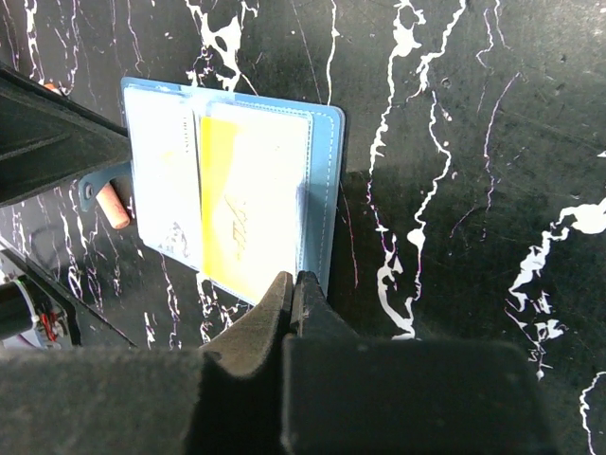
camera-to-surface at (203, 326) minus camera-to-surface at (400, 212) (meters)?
~0.118 m
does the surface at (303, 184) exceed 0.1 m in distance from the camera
yes
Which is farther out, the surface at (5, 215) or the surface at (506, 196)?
the surface at (5, 215)
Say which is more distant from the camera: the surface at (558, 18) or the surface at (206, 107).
the surface at (206, 107)
